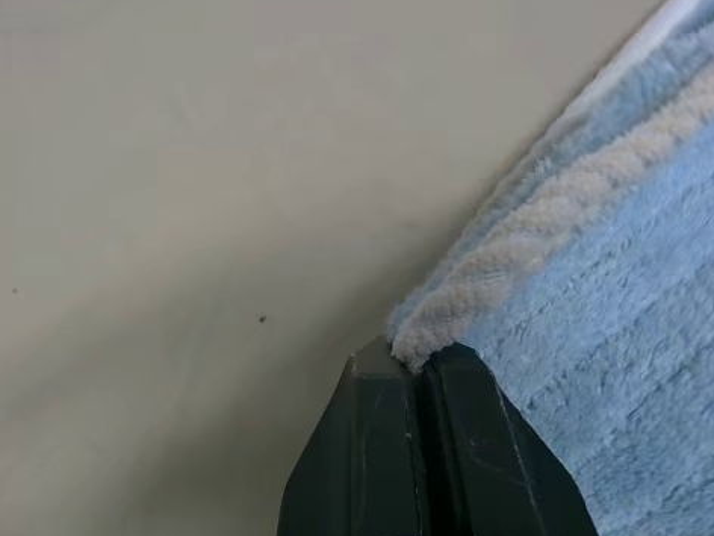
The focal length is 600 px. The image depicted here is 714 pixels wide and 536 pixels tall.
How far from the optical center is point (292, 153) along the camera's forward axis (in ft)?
0.517

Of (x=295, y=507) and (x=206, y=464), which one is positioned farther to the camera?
(x=206, y=464)

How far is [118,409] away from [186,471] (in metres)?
0.023

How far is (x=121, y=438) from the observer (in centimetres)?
12.6

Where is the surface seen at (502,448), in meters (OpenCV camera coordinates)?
(0.016, 0.020, 0.066)

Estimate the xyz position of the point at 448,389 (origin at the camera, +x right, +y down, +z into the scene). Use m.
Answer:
(0.011, 0.015, 0.073)

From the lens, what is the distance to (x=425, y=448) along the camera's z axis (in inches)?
2.81

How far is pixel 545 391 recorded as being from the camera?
93 mm

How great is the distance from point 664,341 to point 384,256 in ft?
0.207

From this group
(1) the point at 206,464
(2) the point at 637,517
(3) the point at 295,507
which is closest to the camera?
(3) the point at 295,507

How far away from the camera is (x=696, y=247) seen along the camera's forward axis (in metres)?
0.101

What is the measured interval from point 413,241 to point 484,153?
2.9cm

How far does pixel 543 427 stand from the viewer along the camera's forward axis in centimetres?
9.2

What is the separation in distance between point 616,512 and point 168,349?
97 millimetres

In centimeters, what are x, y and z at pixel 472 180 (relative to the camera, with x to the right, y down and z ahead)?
(2.7, -2.0, 14.3)

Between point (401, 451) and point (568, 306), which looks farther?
point (568, 306)

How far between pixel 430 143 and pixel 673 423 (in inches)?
3.52

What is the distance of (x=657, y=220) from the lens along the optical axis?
10.1 centimetres

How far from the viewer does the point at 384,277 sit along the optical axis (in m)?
0.135

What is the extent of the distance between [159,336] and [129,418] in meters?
0.020

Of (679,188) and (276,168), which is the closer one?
(679,188)

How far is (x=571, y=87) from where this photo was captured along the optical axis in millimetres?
146

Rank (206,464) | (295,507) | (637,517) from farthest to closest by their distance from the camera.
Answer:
1. (206,464)
2. (637,517)
3. (295,507)
